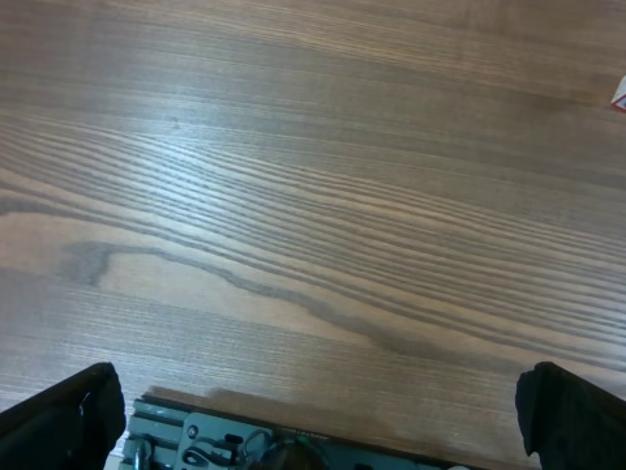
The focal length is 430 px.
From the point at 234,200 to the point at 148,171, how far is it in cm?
9.0

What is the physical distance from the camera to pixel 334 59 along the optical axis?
0.415 m

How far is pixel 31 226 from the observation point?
0.419 m

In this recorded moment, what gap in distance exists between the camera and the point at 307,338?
39.0cm

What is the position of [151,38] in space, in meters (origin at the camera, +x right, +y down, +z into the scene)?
(-0.162, -0.198, 0.431)

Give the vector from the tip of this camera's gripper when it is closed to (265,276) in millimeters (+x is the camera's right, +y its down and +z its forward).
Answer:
(-47, 4, 303)

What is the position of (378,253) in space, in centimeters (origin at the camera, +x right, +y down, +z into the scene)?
(6.1, 1.8, 39.2)

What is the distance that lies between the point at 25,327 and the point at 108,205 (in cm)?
13.9

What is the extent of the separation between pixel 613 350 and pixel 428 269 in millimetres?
180

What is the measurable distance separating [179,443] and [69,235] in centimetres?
22.1

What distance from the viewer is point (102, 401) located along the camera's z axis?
0.090 m

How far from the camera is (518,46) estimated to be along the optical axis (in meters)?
0.404

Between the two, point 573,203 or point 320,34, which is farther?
point 320,34

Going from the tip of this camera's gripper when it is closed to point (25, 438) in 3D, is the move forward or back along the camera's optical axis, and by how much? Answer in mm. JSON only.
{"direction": "back", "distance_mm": 26}

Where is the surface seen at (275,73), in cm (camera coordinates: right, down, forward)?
(-3.6, -15.8, 41.7)

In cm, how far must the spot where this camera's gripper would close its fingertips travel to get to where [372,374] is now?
30.6

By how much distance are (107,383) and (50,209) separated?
1.293 feet

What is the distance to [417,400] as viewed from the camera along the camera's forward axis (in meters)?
0.377

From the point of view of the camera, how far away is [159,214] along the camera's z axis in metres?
0.411

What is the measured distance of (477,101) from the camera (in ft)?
1.315

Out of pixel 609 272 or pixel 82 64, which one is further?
pixel 82 64

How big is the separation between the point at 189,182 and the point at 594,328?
39.8 centimetres

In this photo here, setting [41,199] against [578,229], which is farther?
[41,199]

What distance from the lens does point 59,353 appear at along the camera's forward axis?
1.327ft

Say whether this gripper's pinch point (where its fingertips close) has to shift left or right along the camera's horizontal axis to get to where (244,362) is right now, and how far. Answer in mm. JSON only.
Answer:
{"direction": "left", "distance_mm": 65}
